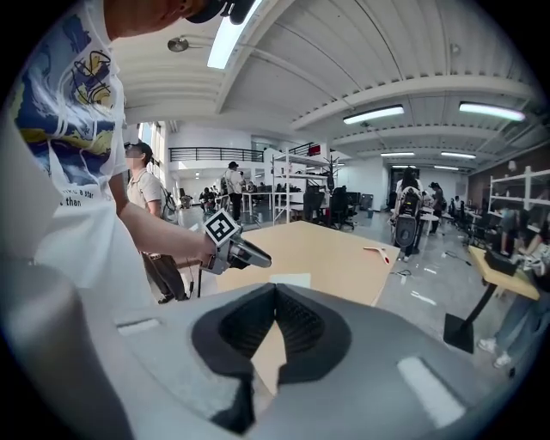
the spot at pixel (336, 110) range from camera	1.90 meters.
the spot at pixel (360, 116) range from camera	1.76 meters.
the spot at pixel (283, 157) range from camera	2.74 meters.
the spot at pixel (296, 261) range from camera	0.66 meters.
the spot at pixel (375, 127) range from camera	2.57 meters.
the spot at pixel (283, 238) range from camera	0.99 meters.
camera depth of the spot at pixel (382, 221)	3.93 meters.
